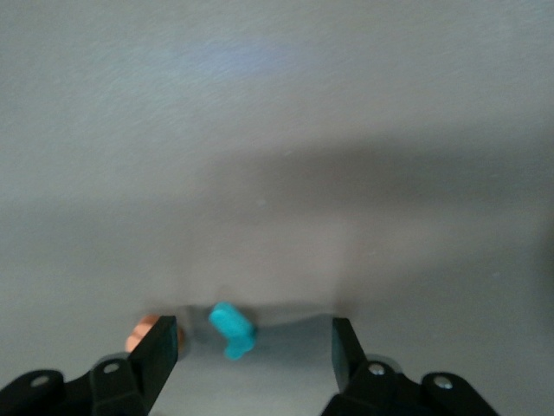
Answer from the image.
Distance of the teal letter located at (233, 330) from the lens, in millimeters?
About 152 mm from the camera.

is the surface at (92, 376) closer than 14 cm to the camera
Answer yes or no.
Yes

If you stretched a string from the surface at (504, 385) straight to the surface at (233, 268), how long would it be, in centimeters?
About 13.9 cm apart.

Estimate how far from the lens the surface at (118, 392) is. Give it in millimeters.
99 mm or so.

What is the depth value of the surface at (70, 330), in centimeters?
That's 17.0 cm.

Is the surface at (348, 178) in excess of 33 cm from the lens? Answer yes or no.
No

